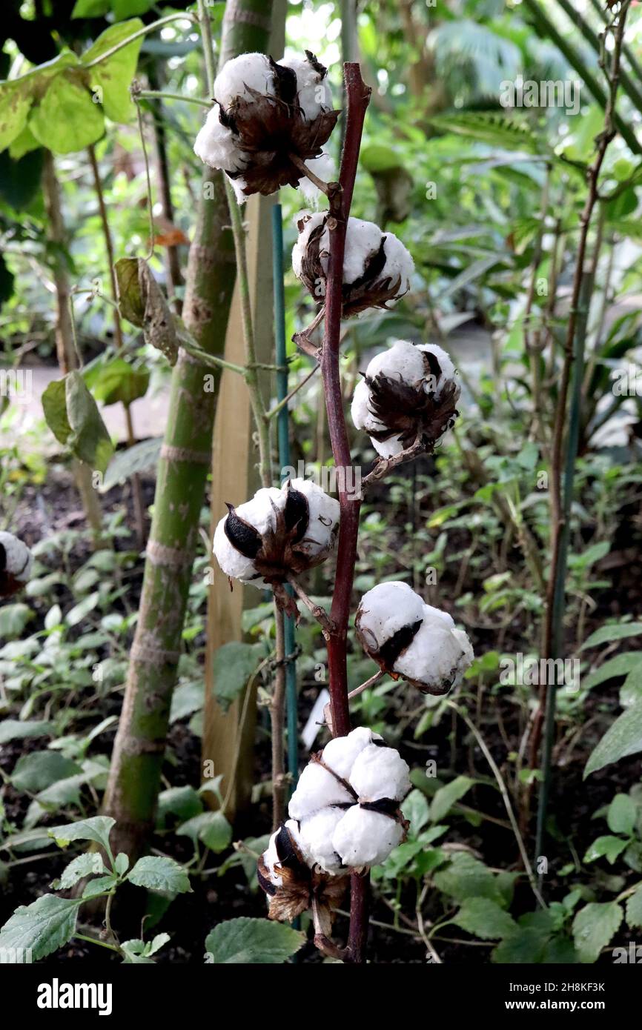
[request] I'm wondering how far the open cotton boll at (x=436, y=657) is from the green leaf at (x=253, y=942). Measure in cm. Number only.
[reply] 31.0
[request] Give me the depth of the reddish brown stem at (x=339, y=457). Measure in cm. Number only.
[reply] 75.7
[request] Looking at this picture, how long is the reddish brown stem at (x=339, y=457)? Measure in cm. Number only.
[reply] 47.8
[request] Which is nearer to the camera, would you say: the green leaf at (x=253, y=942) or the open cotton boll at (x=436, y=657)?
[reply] open cotton boll
